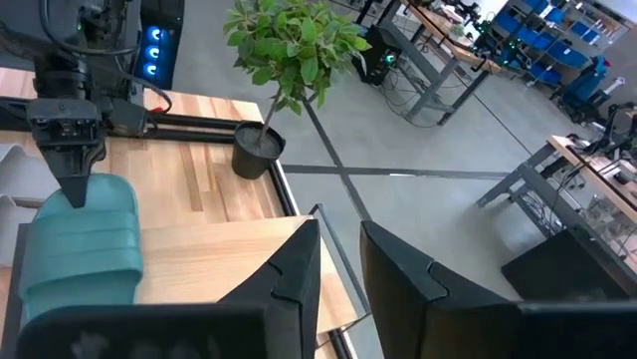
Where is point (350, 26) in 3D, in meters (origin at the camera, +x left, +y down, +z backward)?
(-0.058, -0.254, -0.541)

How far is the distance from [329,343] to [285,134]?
197.3 cm

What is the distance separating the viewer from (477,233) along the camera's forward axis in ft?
9.088

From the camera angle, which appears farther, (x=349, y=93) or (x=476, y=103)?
(x=476, y=103)

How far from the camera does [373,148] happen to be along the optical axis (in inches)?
114.92

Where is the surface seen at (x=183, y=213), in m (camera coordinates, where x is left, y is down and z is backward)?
(0.267, 0.072, -0.651)

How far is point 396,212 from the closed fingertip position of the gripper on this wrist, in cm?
242.1

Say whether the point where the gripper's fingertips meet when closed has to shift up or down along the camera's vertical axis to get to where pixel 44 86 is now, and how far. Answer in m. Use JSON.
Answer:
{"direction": "up", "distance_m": 0.118}

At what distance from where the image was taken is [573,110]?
5.362m

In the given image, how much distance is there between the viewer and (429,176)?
3043 mm

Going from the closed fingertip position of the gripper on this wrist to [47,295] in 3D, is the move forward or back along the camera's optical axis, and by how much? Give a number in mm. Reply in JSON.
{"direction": "forward", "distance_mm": 206}

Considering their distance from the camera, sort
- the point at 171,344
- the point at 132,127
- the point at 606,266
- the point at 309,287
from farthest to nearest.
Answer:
the point at 606,266
the point at 132,127
the point at 309,287
the point at 171,344

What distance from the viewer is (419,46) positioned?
148.64 inches

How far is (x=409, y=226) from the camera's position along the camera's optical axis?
240.3cm

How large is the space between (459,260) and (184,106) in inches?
88.76

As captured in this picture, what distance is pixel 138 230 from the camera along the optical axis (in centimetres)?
38.9

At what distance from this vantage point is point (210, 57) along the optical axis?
8.826 feet

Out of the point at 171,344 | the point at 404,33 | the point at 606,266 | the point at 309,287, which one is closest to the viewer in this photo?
the point at 171,344

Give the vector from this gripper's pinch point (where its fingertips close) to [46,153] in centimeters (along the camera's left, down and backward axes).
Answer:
(29.8, -4.5, -23.2)

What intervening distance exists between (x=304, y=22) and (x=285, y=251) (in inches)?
18.80

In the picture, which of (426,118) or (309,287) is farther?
(426,118)

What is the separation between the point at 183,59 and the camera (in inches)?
99.01

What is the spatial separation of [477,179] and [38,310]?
145.50 inches

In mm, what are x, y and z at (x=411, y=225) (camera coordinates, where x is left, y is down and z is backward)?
(-714, 358, -2426)

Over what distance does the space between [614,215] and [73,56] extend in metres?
3.210

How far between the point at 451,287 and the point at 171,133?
0.793m

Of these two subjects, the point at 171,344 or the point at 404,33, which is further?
the point at 404,33
